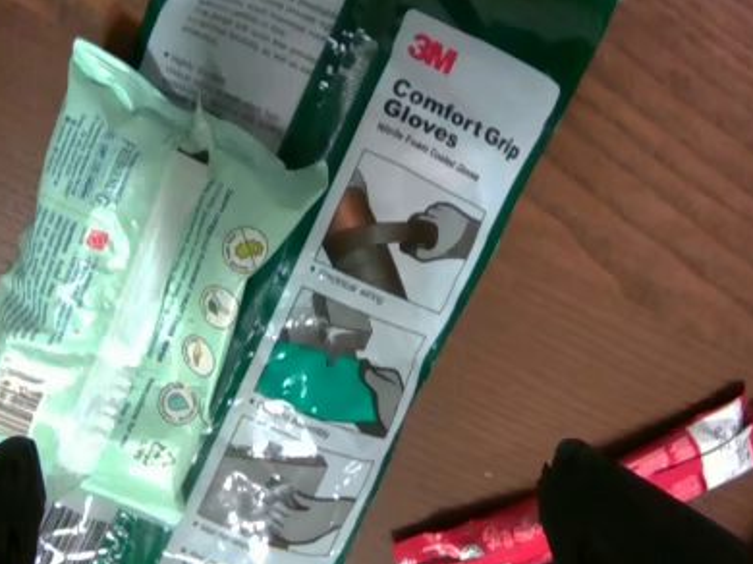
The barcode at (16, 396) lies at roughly eighteen centimetres from the camera.
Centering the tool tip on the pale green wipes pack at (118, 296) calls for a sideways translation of five centimetres left.
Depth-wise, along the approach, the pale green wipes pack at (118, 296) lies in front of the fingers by eight centimetres.
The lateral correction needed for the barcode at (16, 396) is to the left.
